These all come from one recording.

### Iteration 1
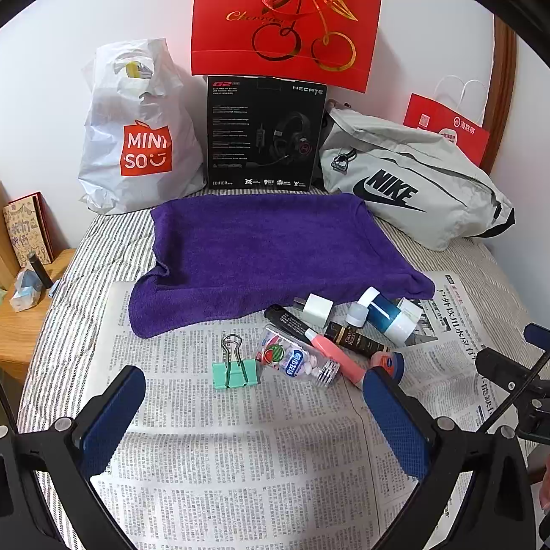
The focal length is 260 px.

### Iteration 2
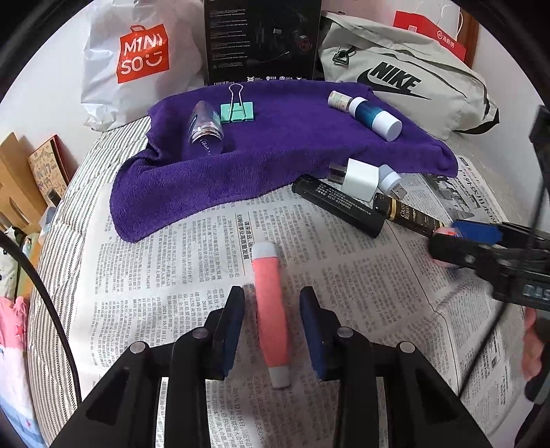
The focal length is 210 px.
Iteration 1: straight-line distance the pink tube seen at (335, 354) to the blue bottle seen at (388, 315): 0.082 m.
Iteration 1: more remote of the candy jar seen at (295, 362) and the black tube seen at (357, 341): The black tube.
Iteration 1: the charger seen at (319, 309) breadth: 0.044 m.
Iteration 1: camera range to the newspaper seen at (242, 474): 0.177 m.
